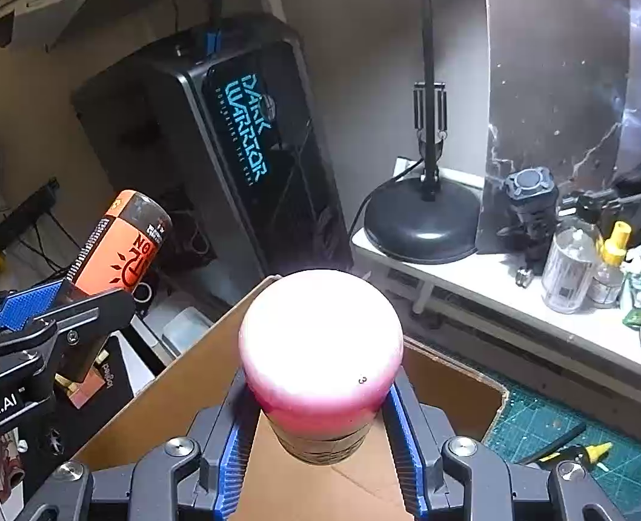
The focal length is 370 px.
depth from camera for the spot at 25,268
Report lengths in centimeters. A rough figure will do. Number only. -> 69
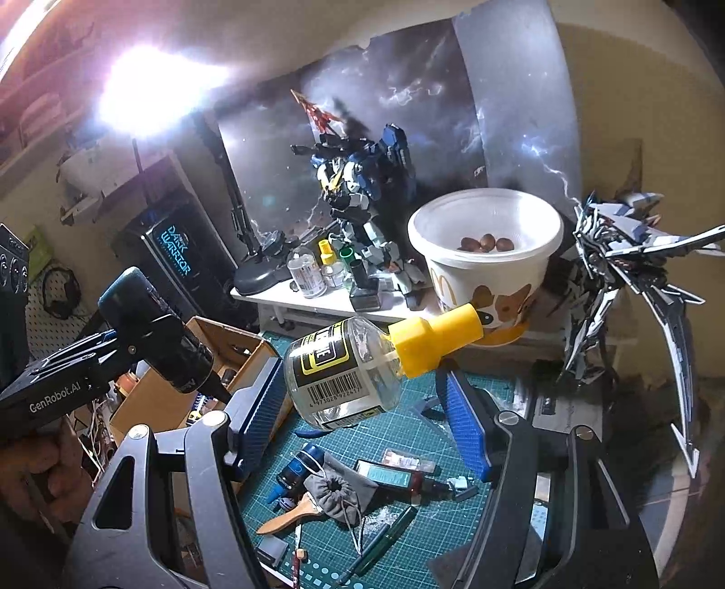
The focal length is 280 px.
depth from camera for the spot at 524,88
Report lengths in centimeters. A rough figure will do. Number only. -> 21
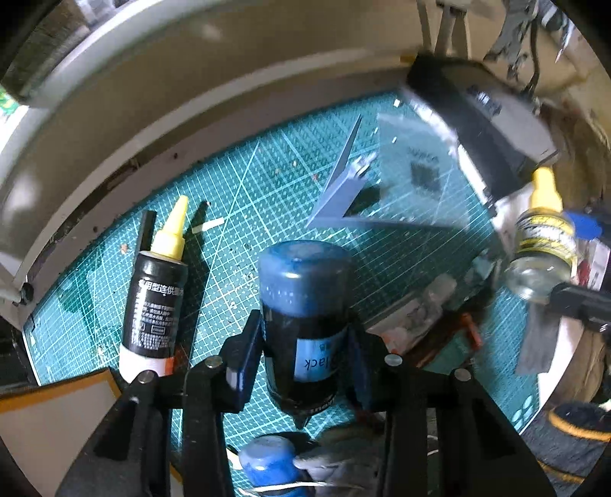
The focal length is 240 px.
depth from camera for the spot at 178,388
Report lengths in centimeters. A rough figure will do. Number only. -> 6
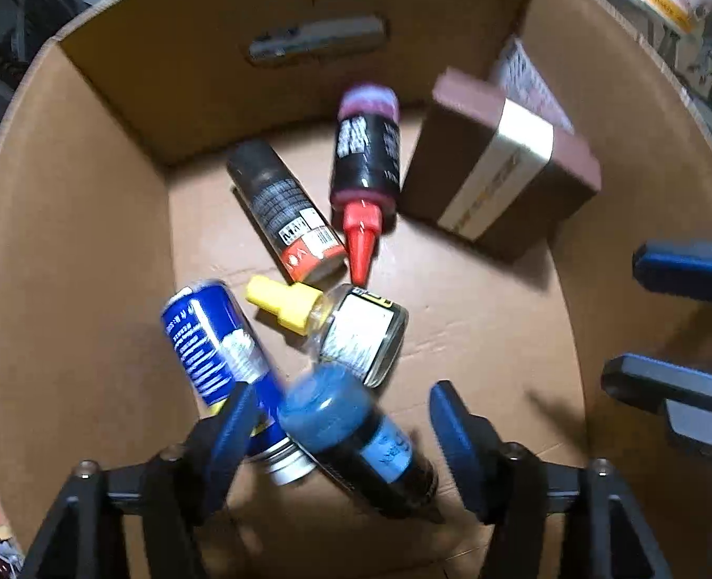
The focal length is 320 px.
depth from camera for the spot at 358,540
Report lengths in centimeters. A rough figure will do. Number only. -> 16
